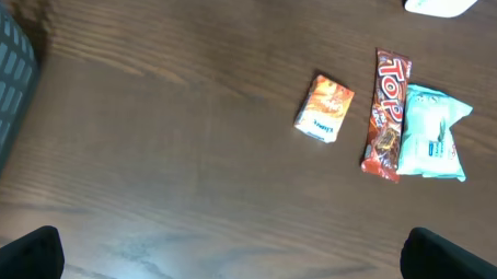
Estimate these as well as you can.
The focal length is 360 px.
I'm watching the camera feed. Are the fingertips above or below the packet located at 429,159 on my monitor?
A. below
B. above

A

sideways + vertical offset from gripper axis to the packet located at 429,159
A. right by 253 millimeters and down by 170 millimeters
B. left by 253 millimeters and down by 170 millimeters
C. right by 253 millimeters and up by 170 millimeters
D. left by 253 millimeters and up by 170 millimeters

A

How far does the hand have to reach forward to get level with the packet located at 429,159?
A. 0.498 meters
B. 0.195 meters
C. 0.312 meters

C

